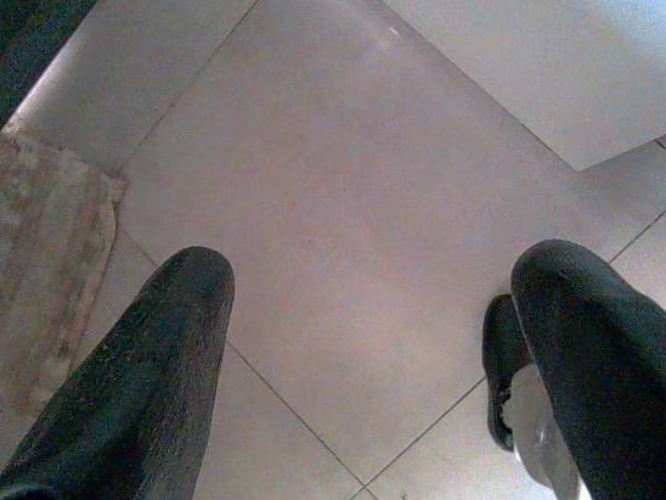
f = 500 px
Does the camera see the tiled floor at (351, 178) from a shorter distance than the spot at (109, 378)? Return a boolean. False
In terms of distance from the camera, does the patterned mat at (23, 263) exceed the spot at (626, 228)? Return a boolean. True
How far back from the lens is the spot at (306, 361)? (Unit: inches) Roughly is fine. 26 inches
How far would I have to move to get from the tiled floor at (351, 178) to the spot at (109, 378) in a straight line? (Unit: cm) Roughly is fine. 61 centimetres
